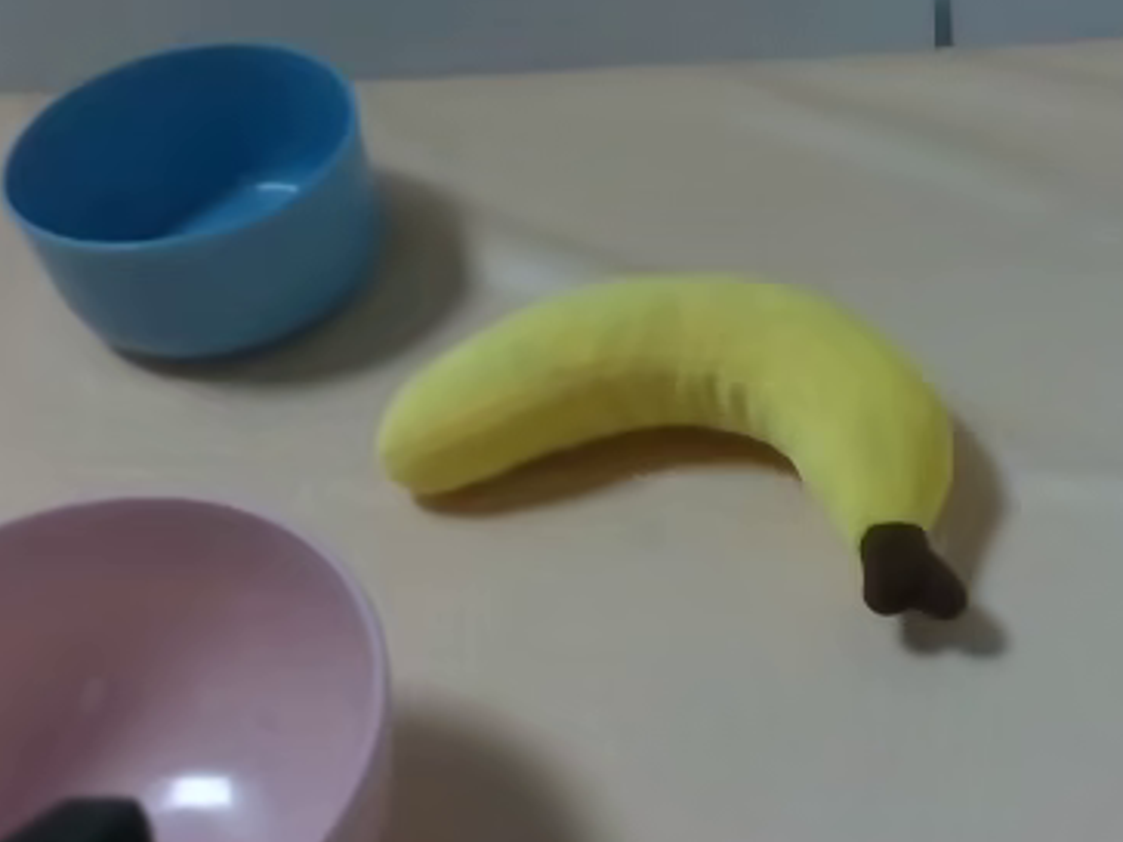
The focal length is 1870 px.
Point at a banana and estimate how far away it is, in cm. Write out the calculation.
Location: (766, 362)
Endpoints: (450, 352), (947, 478)
Span in the image = sqrt((947 - 450)^2 + (478 - 352)^2) = 513 px
Physical span ≈ 15.0 cm
Distance = focal length * physical span / span in the image = 1870 * 15.0 / 513 = 54.7 cm
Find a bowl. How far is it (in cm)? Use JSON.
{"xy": [189, 192], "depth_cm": 65.1}
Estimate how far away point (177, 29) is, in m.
0.714
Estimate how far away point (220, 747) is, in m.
0.485
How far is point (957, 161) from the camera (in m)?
0.651
